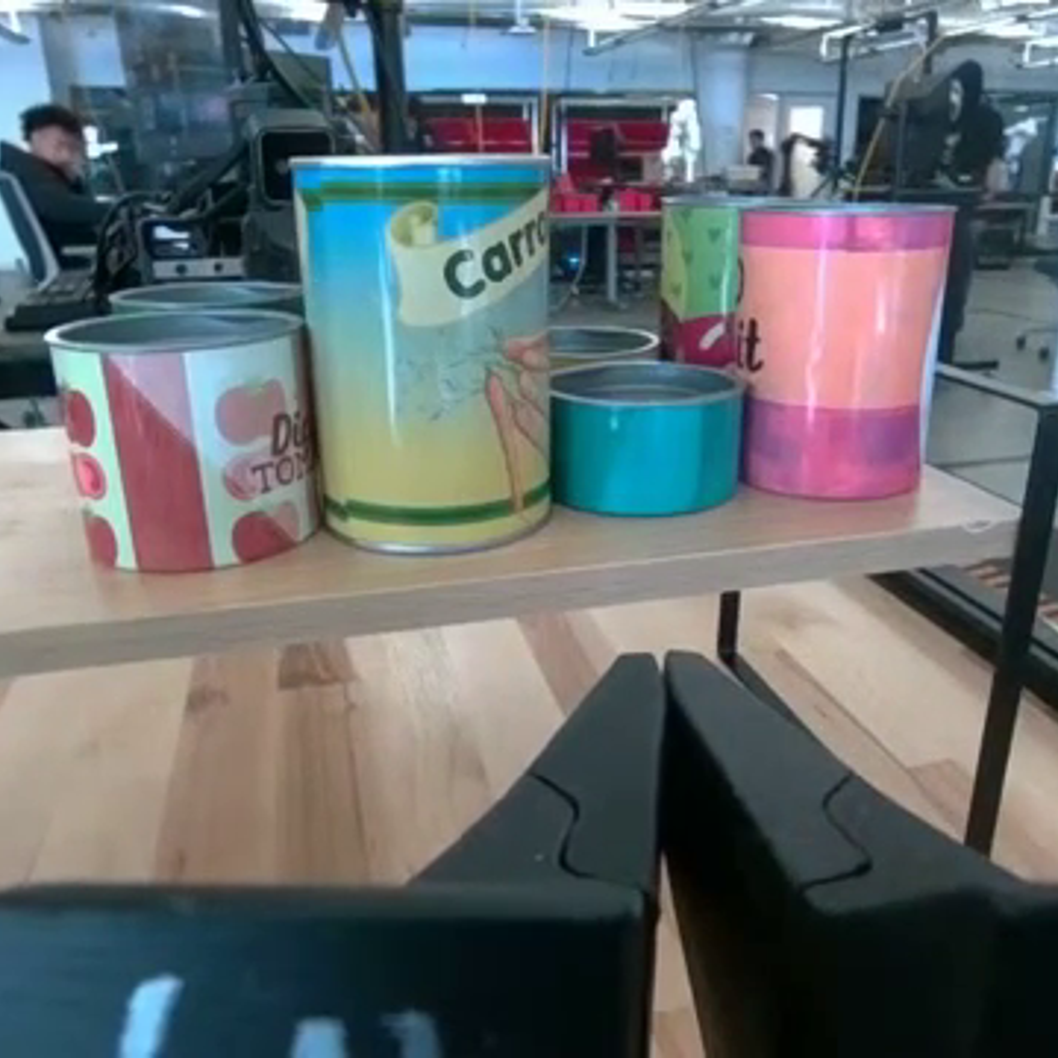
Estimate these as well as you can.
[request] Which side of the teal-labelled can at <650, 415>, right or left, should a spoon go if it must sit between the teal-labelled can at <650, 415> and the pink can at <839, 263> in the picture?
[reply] Right
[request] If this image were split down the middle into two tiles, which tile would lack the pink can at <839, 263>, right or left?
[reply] Left
